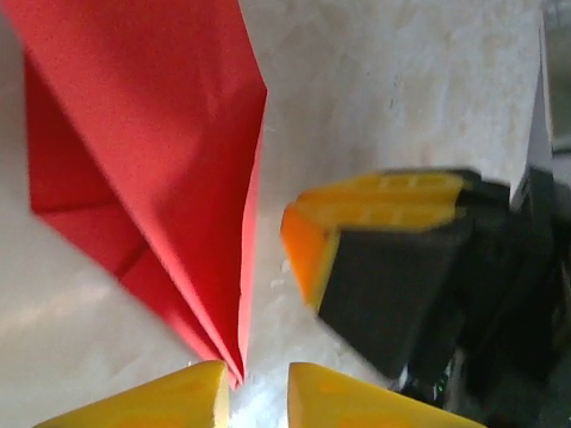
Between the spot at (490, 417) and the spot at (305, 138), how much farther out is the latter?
3.8 inches
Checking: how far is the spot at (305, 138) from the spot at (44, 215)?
5.1 inches
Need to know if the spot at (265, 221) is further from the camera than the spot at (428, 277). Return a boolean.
true
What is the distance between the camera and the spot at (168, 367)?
7.4 inches
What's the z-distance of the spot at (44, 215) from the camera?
5.4 inches
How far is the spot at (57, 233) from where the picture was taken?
5.6 inches
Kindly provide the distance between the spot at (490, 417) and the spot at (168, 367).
4.6 inches
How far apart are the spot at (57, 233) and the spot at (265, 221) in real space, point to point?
3.8 inches
